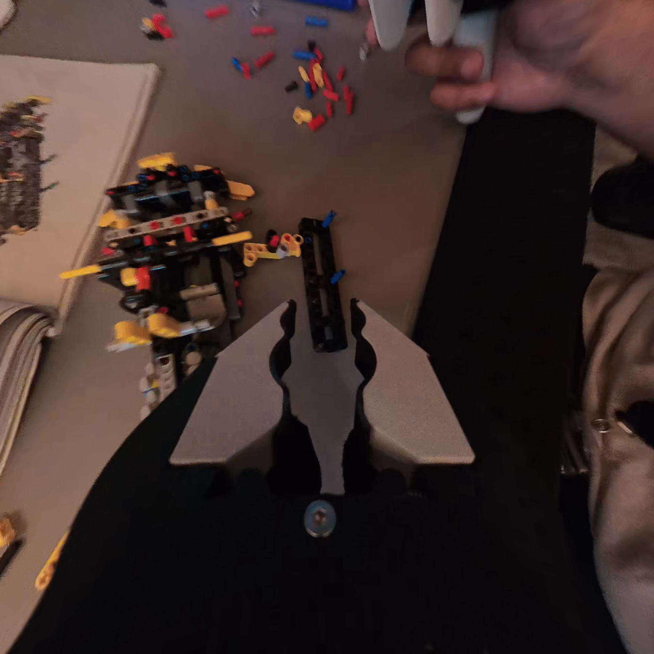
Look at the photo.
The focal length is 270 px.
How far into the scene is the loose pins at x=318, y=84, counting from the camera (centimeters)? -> about 26.3cm
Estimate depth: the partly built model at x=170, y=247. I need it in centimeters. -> about 17.1cm
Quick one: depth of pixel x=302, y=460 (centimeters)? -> about 17.8cm
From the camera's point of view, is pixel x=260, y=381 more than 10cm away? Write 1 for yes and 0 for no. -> 0
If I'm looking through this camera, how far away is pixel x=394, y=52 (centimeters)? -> about 27.7cm
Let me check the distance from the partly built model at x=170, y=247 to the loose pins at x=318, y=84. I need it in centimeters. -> about 22.3cm
